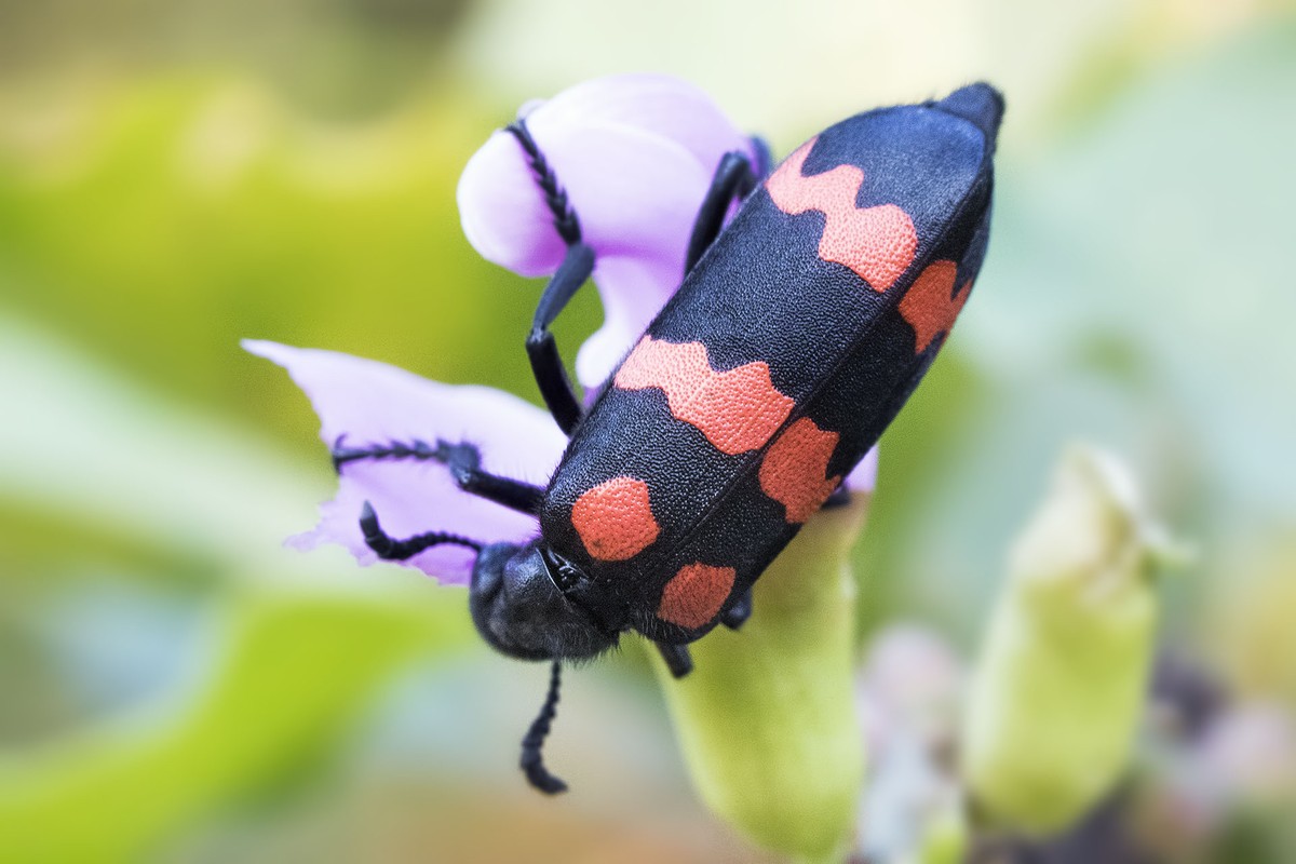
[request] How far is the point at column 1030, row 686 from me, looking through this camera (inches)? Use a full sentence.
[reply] Seen from the camera, the point at column 1030, row 686 lies at a depth of 3.3 in.
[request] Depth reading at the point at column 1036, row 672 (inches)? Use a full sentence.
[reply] The z-distance from the camera to the point at column 1036, row 672 is 3.3 in.
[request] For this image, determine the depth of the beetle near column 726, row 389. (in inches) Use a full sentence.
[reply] Along the camera's viewing axis, the beetle near column 726, row 389 is 3.0 in out.
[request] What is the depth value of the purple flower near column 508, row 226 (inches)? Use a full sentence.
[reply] The purple flower near column 508, row 226 lies at roughly 2.9 in from the camera.
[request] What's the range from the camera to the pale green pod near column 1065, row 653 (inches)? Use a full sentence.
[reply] In camera coordinates, the pale green pod near column 1065, row 653 has a depth of 3.3 in.
